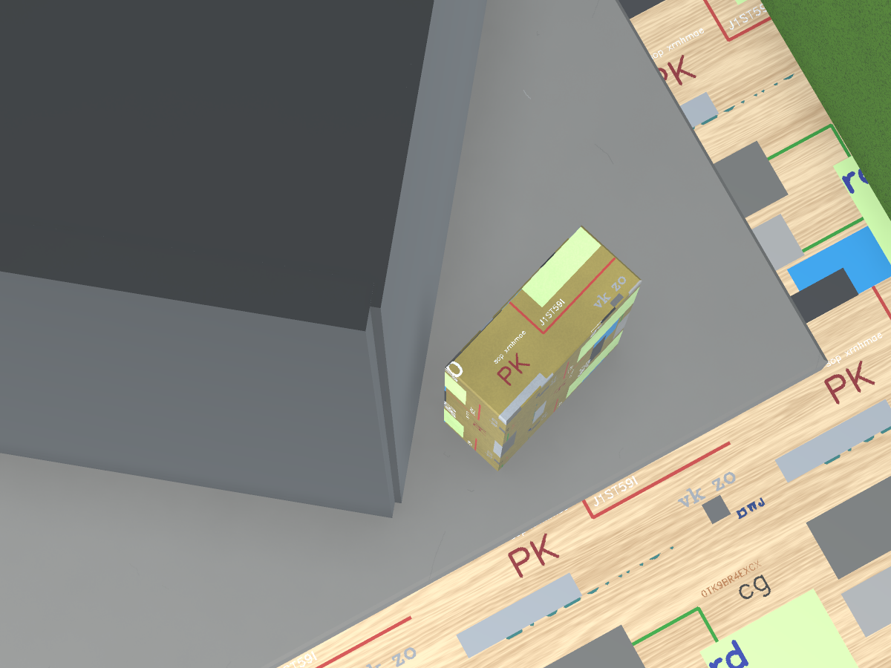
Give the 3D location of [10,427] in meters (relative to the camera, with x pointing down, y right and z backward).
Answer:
(0.045, -0.210, -1.291)

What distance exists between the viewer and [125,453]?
4.322ft

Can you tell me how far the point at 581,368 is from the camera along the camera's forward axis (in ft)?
4.418

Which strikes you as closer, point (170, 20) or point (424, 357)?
point (170, 20)

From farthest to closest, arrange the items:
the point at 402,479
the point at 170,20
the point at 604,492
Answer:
1. the point at 604,492
2. the point at 402,479
3. the point at 170,20

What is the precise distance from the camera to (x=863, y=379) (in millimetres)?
2063

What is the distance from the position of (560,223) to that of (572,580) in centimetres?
64.9

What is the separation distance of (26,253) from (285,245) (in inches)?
3.32

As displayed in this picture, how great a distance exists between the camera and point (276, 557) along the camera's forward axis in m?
1.403

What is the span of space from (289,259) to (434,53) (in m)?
0.120

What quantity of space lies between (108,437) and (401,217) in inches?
15.58

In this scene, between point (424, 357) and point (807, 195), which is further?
point (807, 195)

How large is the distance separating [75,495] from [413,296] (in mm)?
350

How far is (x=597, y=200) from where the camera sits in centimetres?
143.8

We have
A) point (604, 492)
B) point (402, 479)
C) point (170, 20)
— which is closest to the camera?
point (170, 20)

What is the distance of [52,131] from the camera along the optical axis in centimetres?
88.1

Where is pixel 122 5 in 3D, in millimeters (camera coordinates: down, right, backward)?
(-109, -107, -889)

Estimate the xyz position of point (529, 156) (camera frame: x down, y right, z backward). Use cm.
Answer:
(-9.6, 4.5, -144.2)

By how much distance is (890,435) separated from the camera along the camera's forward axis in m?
2.055

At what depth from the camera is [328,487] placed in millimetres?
1317

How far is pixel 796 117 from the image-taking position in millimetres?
2100

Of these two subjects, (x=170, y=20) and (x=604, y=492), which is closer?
(x=170, y=20)
